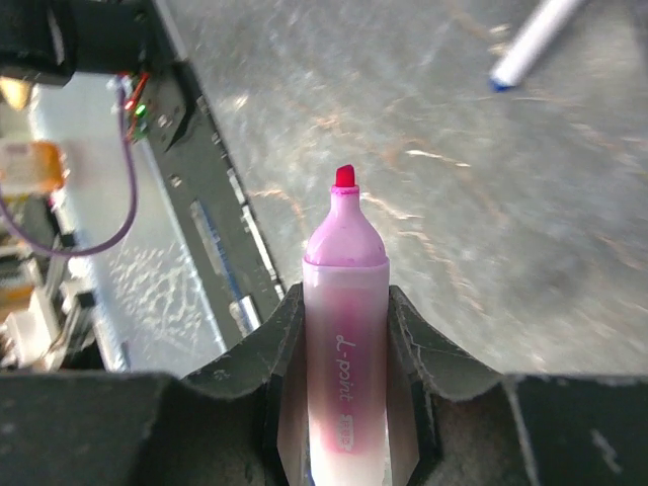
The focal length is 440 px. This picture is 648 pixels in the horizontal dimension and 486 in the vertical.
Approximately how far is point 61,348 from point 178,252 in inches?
23.91

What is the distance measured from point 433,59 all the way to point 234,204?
0.668ft

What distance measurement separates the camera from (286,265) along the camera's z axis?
0.314 metres

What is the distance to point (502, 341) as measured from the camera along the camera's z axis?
0.195m

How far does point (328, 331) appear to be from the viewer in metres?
0.116

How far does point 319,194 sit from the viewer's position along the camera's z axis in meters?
0.273

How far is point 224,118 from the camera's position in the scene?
34.0cm

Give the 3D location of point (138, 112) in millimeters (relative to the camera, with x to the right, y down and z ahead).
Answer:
(-178, -125, 433)

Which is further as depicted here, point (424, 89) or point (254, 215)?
point (254, 215)

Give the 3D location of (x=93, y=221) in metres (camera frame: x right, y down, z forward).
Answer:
(-0.334, -0.032, 0.659)

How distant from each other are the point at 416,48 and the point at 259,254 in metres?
0.192

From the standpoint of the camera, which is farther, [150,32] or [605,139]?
[150,32]

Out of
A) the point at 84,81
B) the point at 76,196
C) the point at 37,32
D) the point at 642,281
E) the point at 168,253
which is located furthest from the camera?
the point at 76,196

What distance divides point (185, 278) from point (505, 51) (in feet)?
1.185

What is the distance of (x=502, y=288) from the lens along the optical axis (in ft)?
0.625

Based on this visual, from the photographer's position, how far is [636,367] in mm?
154

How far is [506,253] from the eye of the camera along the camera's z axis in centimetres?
18.6
